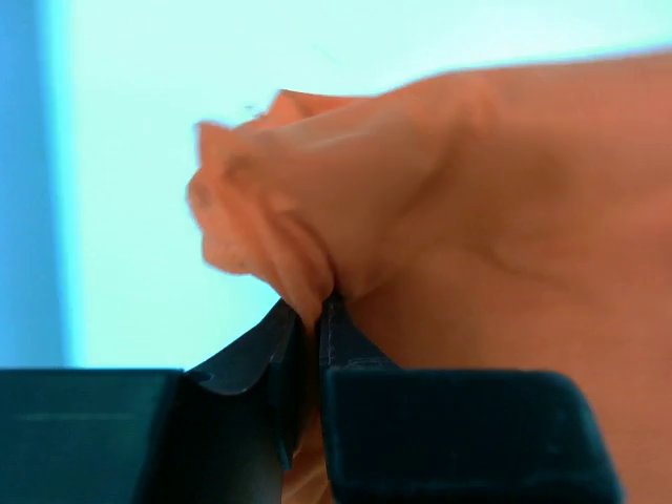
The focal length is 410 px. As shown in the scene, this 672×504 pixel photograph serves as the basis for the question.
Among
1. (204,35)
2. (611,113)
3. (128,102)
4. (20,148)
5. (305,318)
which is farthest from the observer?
(20,148)

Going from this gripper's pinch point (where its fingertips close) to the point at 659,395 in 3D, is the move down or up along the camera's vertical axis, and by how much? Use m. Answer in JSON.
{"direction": "down", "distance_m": 0.035}

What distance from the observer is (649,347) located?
0.151m

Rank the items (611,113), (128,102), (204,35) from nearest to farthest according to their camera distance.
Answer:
(611,113) → (204,35) → (128,102)

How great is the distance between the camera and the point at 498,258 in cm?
16.3

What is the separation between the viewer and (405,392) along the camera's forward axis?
0.034m

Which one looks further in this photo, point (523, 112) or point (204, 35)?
point (204, 35)

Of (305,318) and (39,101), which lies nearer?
(305,318)

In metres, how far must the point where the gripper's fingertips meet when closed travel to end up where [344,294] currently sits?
0.012

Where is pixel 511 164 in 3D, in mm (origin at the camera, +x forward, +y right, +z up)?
(153, 68, 34)

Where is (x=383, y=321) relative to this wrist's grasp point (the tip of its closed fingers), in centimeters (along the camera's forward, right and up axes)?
(0.7, 2.6, -0.8)

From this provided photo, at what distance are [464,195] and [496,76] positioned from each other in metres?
0.046

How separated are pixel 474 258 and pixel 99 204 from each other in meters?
0.217

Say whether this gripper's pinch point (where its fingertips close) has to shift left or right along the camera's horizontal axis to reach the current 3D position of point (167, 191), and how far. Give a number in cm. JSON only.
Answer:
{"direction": "left", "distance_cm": 8.4}

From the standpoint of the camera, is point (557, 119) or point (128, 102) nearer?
point (557, 119)

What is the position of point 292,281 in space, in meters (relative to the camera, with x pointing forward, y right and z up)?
(0.129, -0.011, -0.008)

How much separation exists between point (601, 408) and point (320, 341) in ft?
0.412

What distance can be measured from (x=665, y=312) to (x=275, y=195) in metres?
0.146

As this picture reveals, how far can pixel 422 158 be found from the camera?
0.151 m

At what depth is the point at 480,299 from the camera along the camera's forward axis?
16.3cm

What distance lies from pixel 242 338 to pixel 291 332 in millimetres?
12

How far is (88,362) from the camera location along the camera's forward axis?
0.915 feet

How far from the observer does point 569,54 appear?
0.500 ft

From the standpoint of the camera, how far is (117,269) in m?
0.254

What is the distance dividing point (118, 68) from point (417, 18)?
16.3cm

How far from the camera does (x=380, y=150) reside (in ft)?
0.484

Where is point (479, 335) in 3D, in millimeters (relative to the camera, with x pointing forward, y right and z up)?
(163, 60, -31)
